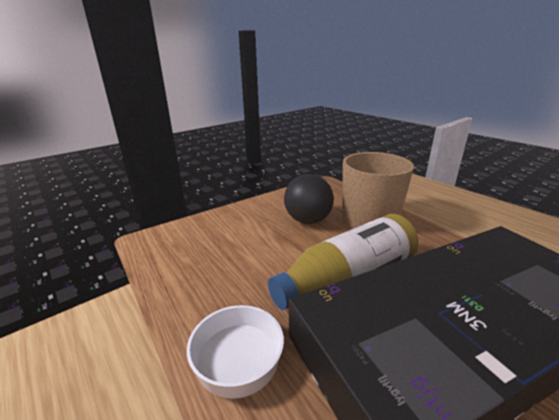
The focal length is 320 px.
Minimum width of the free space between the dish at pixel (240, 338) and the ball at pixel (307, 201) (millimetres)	158 millimetres
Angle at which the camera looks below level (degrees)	28°
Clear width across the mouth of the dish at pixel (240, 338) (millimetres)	69 millimetres
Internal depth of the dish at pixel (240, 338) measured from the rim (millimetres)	17 millimetres
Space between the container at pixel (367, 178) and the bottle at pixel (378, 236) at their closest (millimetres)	21 millimetres
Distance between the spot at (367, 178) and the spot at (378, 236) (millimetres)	87 millimetres
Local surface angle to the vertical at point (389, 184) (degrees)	3°
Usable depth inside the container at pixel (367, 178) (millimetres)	81 millimetres
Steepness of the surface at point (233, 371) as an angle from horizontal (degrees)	0°
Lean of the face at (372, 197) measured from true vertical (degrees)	4°
